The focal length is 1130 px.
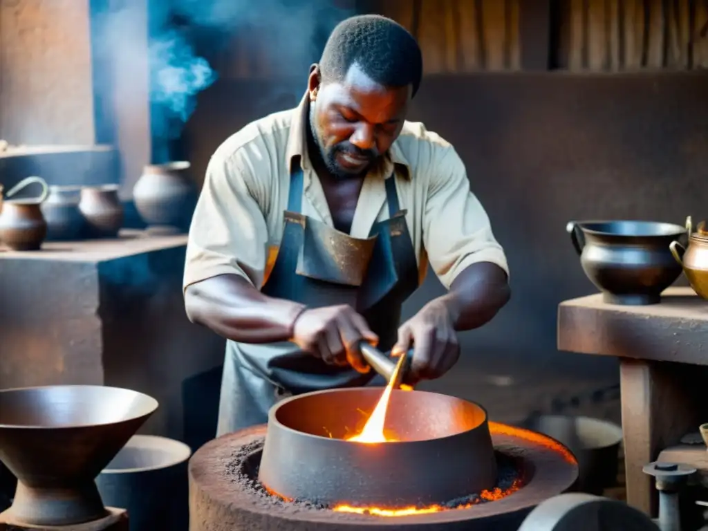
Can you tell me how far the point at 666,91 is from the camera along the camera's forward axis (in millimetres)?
6629

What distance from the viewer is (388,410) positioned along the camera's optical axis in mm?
3043

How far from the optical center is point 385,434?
307 cm

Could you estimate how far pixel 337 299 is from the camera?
3656 millimetres

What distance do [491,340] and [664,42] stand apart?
2177mm

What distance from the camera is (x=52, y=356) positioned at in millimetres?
5453

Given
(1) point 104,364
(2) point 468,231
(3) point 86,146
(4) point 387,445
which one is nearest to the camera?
(4) point 387,445

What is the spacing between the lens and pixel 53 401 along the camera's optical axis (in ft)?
12.5

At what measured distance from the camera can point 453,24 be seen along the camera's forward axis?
7.00 metres

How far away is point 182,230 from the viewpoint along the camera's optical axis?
6.40 meters

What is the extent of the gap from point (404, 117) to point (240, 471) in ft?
3.77

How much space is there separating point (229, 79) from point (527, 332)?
256 cm

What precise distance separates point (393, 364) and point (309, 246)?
808mm

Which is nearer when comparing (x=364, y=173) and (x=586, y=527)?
(x=586, y=527)

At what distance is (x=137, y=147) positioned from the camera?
6688 millimetres

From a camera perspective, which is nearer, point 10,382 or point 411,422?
point 411,422

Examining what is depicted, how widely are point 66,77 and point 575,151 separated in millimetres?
3110

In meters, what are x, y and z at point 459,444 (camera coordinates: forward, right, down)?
(2.70, 0.25, 0.43)

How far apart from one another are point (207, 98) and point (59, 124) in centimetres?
114

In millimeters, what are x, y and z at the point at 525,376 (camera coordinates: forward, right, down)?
(7227, 1101, 711)

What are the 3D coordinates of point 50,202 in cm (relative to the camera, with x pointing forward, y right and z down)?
(594, -160, -33)

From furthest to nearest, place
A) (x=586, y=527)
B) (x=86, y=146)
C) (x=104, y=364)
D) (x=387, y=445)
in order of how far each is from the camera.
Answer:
(x=86, y=146), (x=104, y=364), (x=387, y=445), (x=586, y=527)

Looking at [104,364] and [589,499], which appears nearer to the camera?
[589,499]
